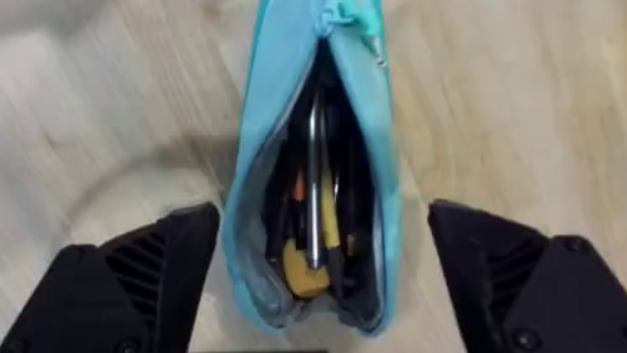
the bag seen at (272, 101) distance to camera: 241 mm
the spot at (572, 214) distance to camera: 377 mm
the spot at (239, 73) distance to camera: 309 mm
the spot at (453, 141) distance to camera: 347 mm
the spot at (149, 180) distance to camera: 308 mm
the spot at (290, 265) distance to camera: 301 mm
